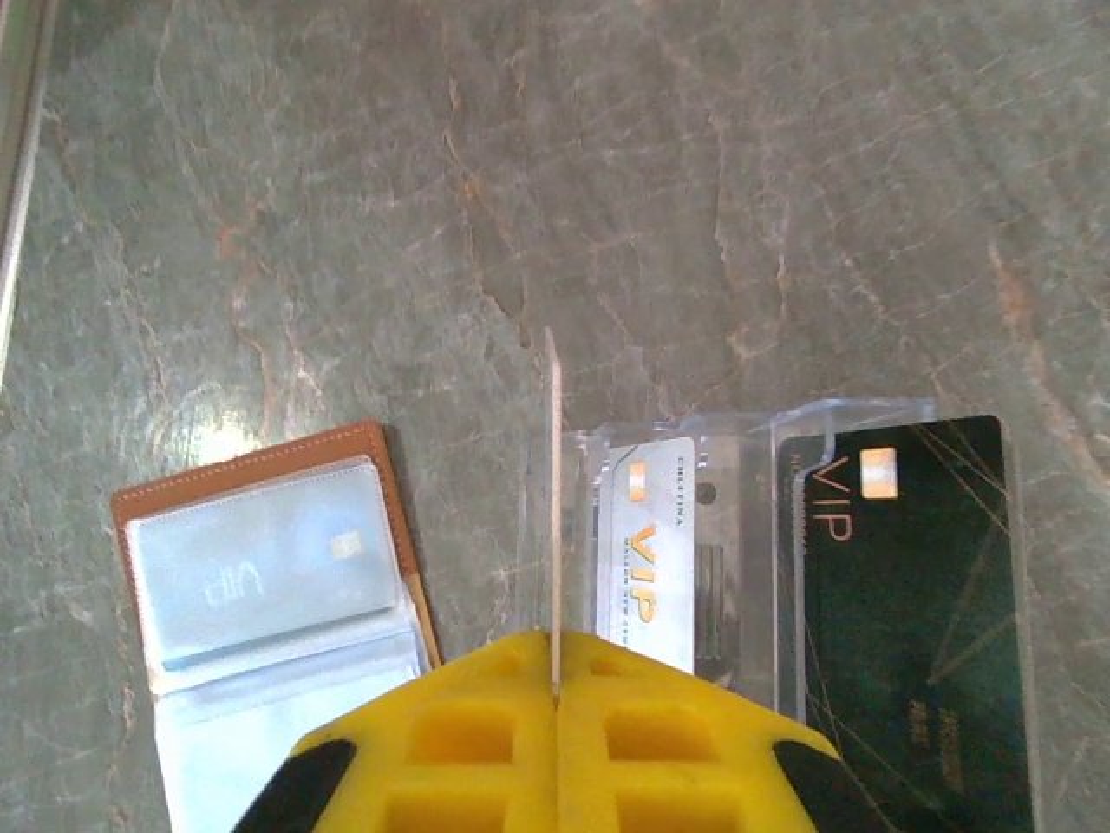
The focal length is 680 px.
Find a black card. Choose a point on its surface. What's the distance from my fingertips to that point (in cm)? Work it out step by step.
Where the fingertips would meet: at (564, 666), depth ~ 9.3 cm
Black card: at (904, 524), depth ~ 14.3 cm
Forward = object depth - fingertip depth = 14.3 - 9.3 = 5.0 cm
Right of the fingertips ~ 7.2 cm
Down from the fingertips ~ -1.1 cm
Distance = sqrt(forward**2 + right**2 + down**2) = sqrt(5.0**2 + 7.2**2 + (-1.1)**2) = 8.8 cm
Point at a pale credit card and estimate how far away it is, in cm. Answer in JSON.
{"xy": [646, 524], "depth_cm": 19.1}
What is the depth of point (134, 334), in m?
0.27
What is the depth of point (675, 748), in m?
0.07
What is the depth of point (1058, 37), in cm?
26.4
